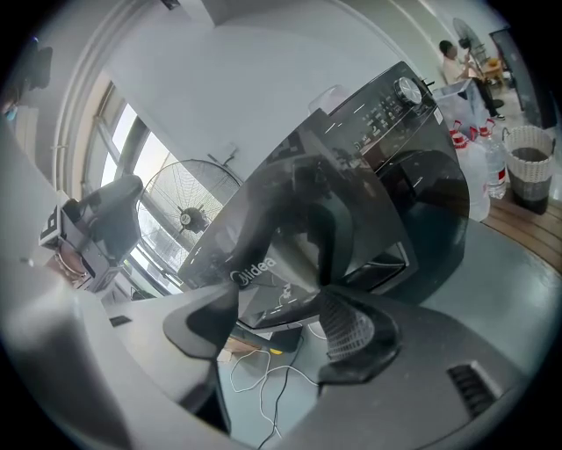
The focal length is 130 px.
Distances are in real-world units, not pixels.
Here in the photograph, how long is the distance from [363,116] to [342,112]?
0.04 meters

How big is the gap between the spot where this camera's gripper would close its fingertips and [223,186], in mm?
1021

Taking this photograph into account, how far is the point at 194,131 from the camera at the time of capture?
2.715 feet

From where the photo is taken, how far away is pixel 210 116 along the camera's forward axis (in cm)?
79.2

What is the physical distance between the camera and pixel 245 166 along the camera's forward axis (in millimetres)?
937

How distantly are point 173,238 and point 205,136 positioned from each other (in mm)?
1447

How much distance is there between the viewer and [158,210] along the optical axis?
1415mm

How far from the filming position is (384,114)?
16.9cm

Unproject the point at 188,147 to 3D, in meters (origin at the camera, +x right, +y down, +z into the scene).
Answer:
(-0.744, -0.607, 0.872)

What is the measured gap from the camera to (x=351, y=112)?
18.1cm

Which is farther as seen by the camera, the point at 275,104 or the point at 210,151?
the point at 210,151

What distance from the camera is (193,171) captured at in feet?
3.07

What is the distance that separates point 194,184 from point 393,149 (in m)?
1.19

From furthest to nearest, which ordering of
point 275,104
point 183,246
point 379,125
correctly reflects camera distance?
point 183,246 > point 275,104 > point 379,125

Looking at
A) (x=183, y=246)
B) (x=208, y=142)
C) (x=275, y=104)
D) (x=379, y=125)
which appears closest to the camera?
(x=379, y=125)

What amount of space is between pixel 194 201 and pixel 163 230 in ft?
3.99

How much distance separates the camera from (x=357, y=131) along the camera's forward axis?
0.19 meters

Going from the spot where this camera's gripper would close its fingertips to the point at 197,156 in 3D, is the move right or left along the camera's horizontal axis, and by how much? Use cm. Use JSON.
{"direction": "left", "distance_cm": 65.5}

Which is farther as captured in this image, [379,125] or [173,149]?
[173,149]

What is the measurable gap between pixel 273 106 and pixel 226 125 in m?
0.37

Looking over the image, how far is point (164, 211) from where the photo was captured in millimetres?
1414

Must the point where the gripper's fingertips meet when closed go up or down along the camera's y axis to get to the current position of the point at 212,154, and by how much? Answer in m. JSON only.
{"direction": "up", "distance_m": 0.576}

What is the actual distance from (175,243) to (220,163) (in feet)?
4.70

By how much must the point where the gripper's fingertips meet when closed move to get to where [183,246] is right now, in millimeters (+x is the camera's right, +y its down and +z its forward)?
(-1324, 285, 1473)

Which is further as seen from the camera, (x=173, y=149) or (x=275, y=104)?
(x=173, y=149)

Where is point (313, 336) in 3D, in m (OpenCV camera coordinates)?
(0.220, 0.741, 0.693)

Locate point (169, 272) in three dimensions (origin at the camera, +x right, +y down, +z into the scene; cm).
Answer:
(-180.8, 83.2, 172.1)
